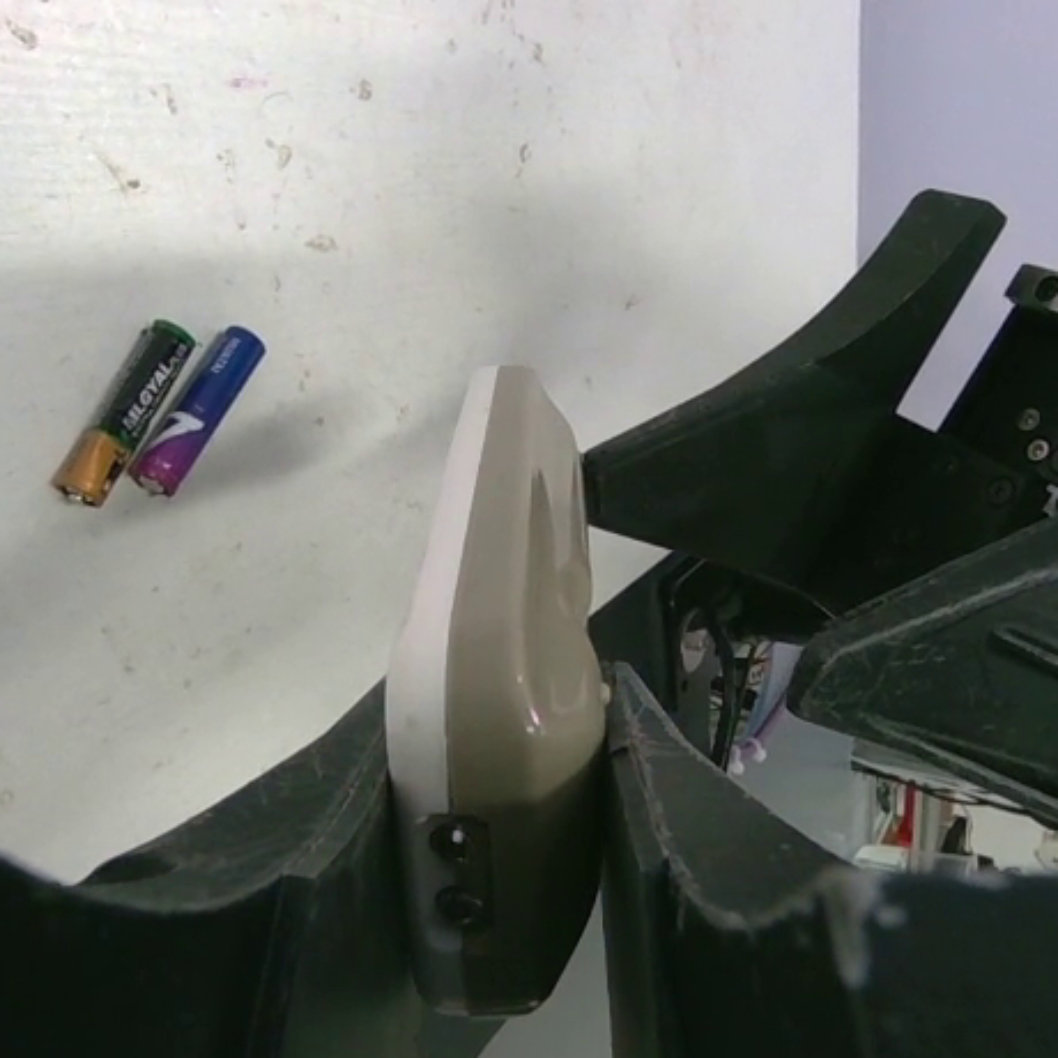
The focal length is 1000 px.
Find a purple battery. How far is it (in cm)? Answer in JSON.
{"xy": [164, 461], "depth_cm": 21.5}
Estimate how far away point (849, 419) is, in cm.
23.0
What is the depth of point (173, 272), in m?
0.220
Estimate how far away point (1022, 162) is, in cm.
66.7
